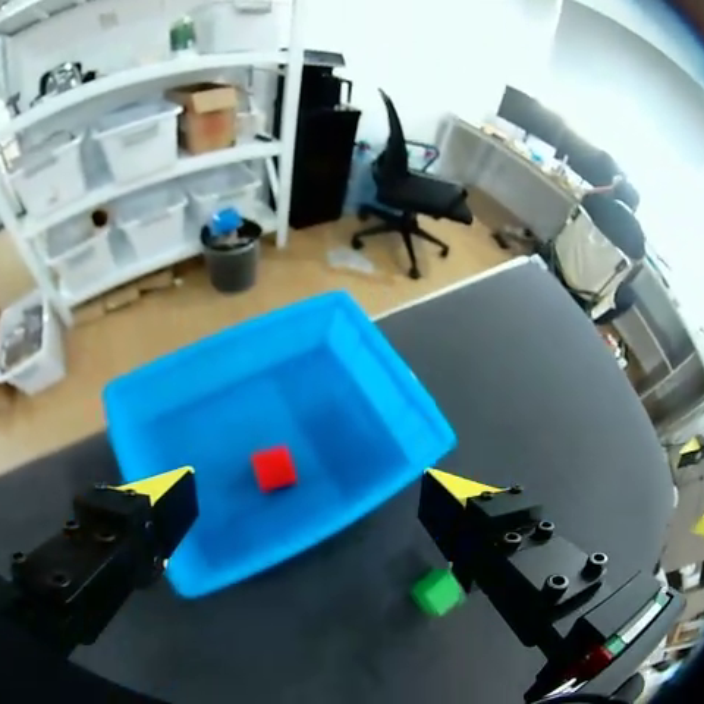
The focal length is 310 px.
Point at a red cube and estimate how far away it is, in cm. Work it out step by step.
Location: (276, 467)
Opposite edges: (268, 447), (279, 489)
Size in pixels = sqrt((279 - 268)**2 + (489 - 447)**2) = 43 px
Real size ~ 3.4 cm
Depth = focal length * real size / size in pixels = 310 * 3.4 / 43 = 24.5 cm
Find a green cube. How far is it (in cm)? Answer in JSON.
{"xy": [437, 591], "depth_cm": 18.5}
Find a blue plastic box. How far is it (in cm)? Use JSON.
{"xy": [310, 354], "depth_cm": 31.9}
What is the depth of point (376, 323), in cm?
35.8
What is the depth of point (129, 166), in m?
0.743
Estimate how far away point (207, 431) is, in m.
0.265
